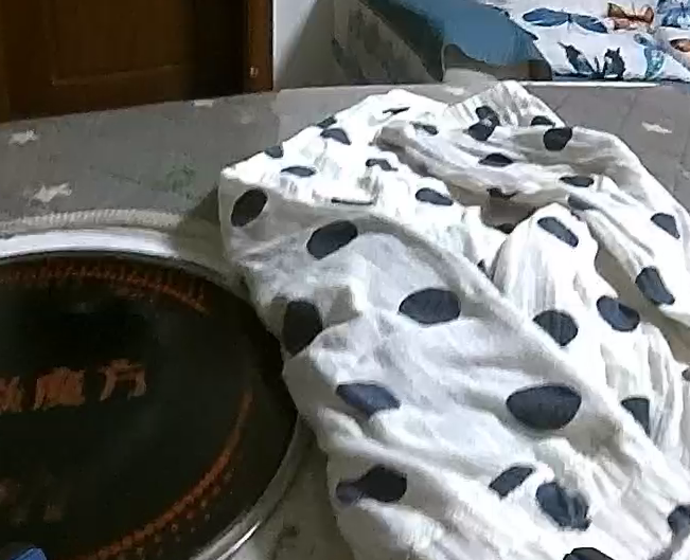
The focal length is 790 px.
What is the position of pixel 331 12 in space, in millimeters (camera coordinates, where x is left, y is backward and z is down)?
(34, -2237, -792)

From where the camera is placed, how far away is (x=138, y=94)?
2406 mm

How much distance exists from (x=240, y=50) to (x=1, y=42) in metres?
0.740

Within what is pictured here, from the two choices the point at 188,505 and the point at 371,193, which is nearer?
the point at 188,505

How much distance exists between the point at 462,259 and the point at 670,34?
2186 mm

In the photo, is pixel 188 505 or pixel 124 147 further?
pixel 124 147

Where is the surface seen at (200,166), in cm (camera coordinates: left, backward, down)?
(8.8, -48.0, -7.1)

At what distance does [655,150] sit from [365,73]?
144.9 centimetres

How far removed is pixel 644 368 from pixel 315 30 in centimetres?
211.8

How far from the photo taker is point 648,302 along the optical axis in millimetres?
320

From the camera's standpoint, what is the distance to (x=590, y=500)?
0.201 meters

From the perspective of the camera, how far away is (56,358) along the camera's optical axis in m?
0.313

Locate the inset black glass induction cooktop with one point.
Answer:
(13, 420)

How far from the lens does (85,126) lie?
21.68 inches

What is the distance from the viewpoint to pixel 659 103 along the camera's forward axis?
663mm

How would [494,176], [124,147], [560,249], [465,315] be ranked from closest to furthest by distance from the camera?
[465,315] < [560,249] < [494,176] < [124,147]

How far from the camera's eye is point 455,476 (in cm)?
20.4

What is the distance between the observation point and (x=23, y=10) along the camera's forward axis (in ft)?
7.078
